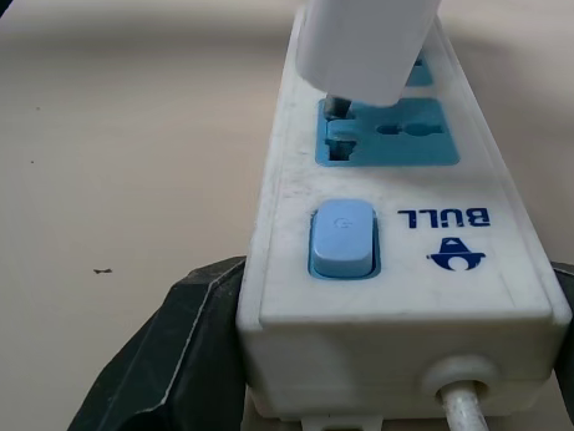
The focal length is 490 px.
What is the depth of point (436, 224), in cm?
9.1
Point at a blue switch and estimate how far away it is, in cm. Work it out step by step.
Position in the image: (344, 222)
Edges: (311, 239), (374, 239)
Size in pixels = 374 − 311 = 63 px
Physical size ≈ 1.0 cm
Depth = focal length × physical size ÷ size in pixels = 490 × 1.0 ÷ 63 = 7.8 cm
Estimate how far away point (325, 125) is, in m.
0.117
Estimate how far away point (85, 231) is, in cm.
12.6
